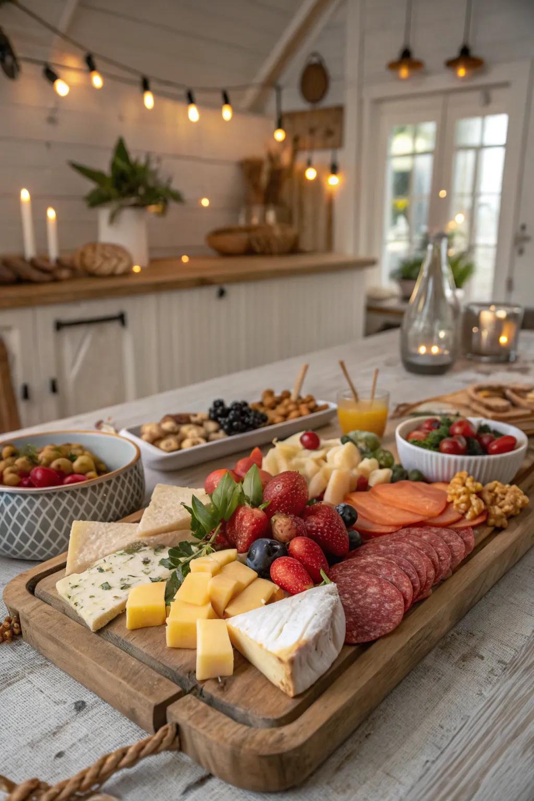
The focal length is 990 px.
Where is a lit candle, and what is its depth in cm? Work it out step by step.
Location: (27, 224)
Endpoints: (24, 189), (29, 258)
Size in pixels = √((29 - 24)² + (258 - 189)²) = 69 px
Physical size ≈ 16.0 cm
Depth = focal length × physical size / size in pixels = 990 × 16.0 / 69 = 229.6 cm
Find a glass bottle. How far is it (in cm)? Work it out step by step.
Location: (431, 314)
Endpoints: (426, 373), (440, 232)
Size in pixels = √((440 - 426)² + (373 - 232)²) = 142 px
Physical size ≈ 24.8 cm
Depth = focal length × physical size / size in pixels = 990 × 24.8 / 142 = 172.9 cm
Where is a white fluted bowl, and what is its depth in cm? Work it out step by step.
Location: (459, 463)
Endpoints: (398, 452), (523, 458)
Size in pixels = √((523 - 398)² + (458 - 452)²) = 125 px
Physical size ≈ 14.5 cm
Depth = focal length × physical size / size in pixels = 990 × 14.5 / 125 = 114.8 cm
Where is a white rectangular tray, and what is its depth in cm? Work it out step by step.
Location: (227, 442)
Endpoints: (143, 458), (332, 416)
Size in pixels = √((332 - 143)² + (458 - 416)²) = 194 px
Physical size ≈ 24.9 cm
Depth = focal length × physical size / size in pixels = 990 × 24.9 / 194 = 127.1 cm
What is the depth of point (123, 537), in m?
1.000
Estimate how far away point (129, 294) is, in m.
2.315
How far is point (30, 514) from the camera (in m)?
1.026
